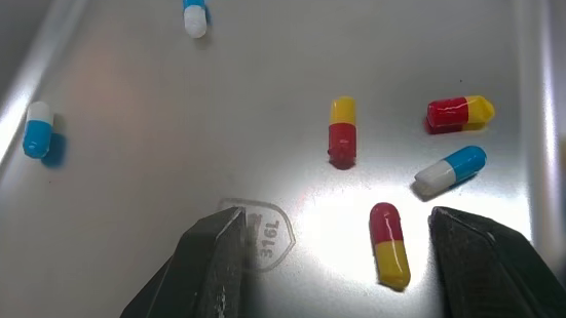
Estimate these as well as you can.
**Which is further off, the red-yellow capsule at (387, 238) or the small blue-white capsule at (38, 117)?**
small blue-white capsule

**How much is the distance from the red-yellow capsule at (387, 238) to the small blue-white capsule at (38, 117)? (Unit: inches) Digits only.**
4.5

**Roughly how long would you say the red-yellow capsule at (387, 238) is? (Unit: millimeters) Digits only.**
22

